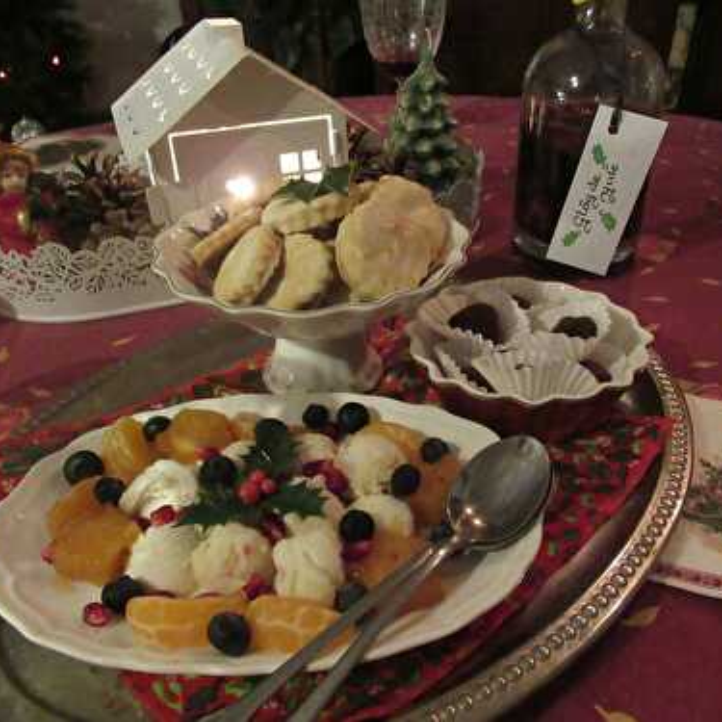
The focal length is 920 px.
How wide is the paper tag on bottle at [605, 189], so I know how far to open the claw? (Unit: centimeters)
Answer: 4.5 centimeters.
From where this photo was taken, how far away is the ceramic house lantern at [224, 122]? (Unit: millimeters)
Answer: 654 millimeters.
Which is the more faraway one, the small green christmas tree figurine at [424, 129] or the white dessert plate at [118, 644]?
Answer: The small green christmas tree figurine.
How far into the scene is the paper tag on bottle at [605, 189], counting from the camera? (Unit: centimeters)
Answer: 63.0 centimeters.
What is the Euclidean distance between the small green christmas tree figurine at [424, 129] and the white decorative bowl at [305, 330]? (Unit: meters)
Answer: 0.264 meters.
